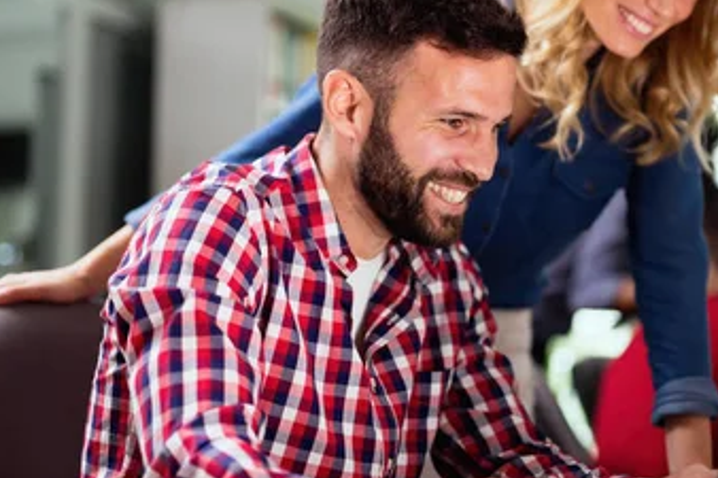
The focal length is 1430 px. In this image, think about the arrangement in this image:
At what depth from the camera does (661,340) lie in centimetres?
189

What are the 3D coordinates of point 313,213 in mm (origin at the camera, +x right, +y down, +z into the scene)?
(-42, -24, 1333)

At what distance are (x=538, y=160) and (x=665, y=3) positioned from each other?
0.95 ft

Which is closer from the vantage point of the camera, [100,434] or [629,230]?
[100,434]

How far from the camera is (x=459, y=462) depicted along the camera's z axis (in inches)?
57.3

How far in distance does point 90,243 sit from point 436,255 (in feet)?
15.1

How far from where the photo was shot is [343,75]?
4.50 ft

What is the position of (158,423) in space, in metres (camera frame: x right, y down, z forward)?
(-0.15, 0.13, 1.06)

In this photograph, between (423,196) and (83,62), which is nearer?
(423,196)

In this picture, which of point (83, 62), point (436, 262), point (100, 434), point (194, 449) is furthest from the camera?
point (83, 62)

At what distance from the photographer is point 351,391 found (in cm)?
130

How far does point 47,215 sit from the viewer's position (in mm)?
5776

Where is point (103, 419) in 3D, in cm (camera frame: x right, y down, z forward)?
(-22, 15, 125)

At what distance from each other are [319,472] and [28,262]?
15.1ft

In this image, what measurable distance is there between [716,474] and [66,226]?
15.4ft

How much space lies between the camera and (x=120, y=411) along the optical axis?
124cm

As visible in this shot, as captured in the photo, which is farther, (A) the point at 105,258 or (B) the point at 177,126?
(B) the point at 177,126

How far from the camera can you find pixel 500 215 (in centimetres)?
201

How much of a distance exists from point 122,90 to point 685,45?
4.60 m

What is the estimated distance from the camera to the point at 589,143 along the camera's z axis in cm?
194

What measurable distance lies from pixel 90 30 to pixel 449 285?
15.4 feet

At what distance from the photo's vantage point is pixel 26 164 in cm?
577

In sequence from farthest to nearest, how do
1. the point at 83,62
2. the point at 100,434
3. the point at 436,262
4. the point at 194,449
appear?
1. the point at 83,62
2. the point at 436,262
3. the point at 100,434
4. the point at 194,449
